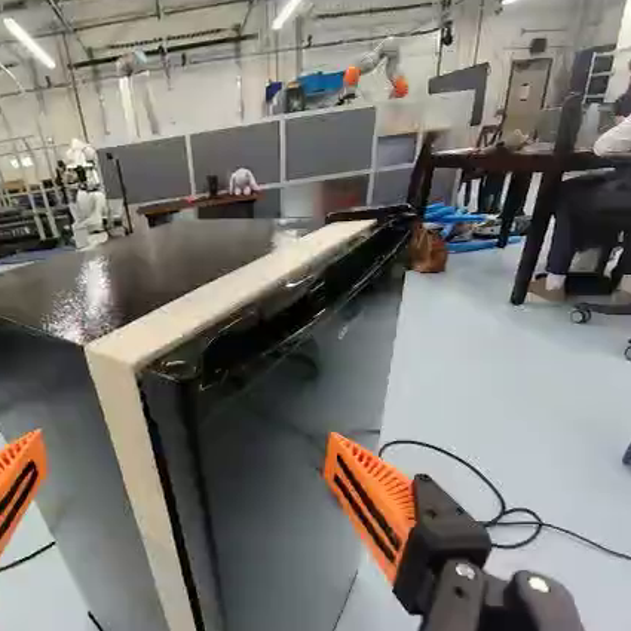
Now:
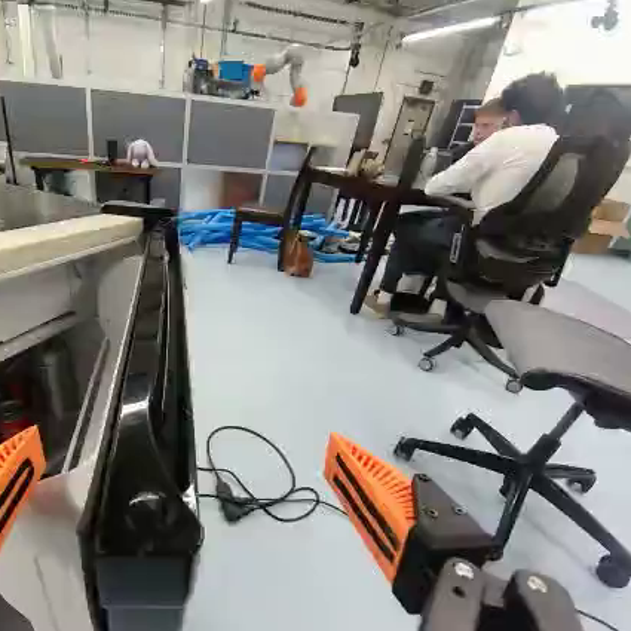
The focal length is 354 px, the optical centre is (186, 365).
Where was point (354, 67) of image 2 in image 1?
[447, 45]
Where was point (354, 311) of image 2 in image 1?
[516, 301]
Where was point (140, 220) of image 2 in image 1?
[375, 221]
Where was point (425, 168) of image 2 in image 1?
[586, 128]
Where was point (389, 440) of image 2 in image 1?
[617, 448]
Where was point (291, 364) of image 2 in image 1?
[455, 368]
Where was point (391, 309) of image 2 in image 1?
[566, 294]
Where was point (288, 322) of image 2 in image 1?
[435, 323]
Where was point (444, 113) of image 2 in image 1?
[567, 68]
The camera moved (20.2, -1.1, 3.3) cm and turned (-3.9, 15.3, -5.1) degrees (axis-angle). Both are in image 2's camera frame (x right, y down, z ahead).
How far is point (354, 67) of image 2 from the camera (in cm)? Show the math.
In image 1: (447, 45)
Lens distortion: too large to triangulate
Estimated depth ≈ 692.4 cm
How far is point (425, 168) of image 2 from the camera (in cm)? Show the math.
In image 1: (586, 128)
Lens distortion: too large to triangulate
Estimated depth ≈ 189.5 cm
